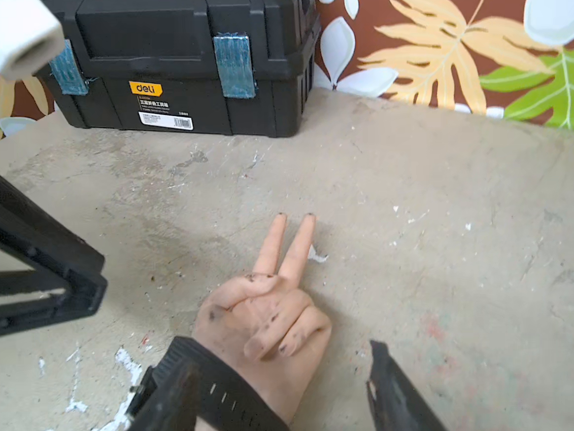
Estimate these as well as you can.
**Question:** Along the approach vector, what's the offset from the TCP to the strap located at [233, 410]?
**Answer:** 1.3 inches

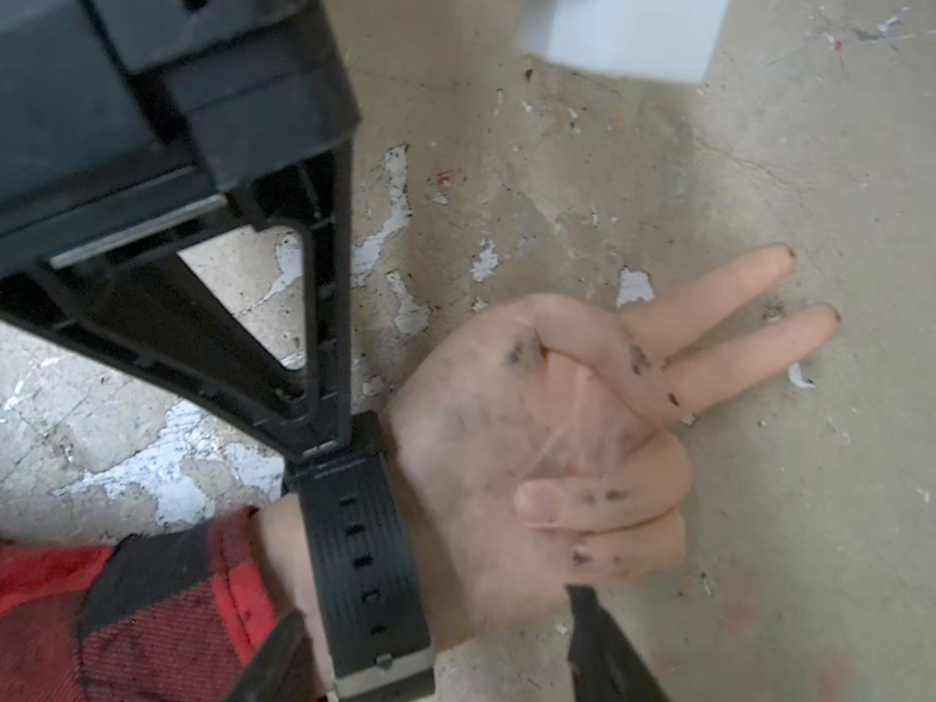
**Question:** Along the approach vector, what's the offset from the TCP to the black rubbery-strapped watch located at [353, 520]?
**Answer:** 1.4 inches

